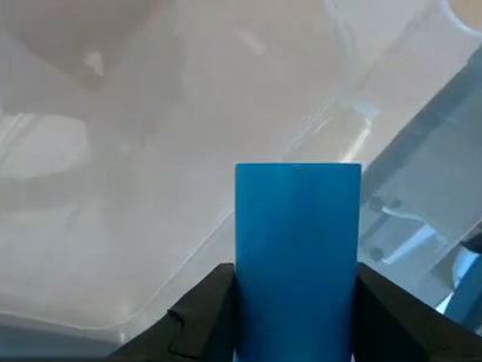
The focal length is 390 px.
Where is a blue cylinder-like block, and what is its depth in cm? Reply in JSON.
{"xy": [296, 197], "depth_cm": 8.2}
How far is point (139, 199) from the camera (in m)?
0.166
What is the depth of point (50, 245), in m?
0.158
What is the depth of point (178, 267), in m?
0.203
